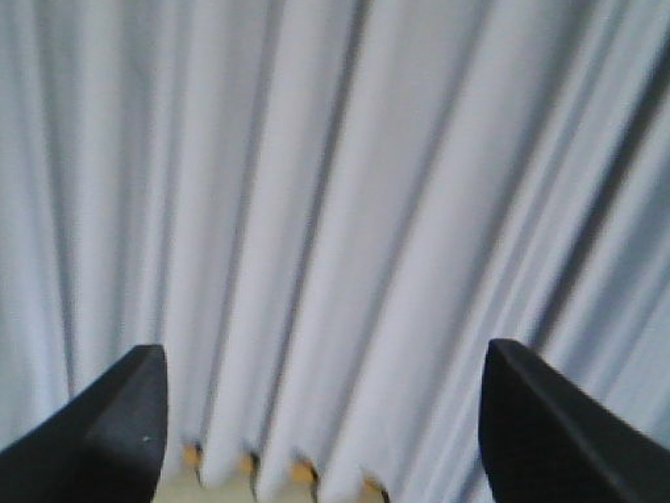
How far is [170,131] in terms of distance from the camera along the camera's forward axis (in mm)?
879

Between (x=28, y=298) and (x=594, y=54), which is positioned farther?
(x=28, y=298)

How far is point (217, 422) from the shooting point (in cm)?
121.0

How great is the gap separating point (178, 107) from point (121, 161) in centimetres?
13.5

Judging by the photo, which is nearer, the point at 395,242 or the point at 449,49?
the point at 449,49

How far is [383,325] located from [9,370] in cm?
60.1

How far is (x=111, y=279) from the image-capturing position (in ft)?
3.40

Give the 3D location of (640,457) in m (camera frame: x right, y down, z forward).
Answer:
(0.037, 0.025, 0.081)

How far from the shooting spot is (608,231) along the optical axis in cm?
95.5

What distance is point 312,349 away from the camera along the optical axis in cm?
109.5

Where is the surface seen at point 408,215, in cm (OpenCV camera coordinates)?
(11.5, -5.6, 100.6)

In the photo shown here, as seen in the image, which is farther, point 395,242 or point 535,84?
point 395,242

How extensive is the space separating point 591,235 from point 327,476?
26.76 inches

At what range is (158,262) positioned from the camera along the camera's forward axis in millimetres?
1004

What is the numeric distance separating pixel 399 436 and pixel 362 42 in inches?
30.16

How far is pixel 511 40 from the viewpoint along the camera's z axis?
0.82 meters

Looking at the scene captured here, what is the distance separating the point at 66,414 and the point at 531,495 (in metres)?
0.07

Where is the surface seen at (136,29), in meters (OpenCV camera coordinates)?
(-0.254, -0.285, 0.825)

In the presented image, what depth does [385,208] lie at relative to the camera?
39.00 inches

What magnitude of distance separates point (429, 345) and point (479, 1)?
569mm

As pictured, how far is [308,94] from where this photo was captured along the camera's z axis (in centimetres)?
86.6
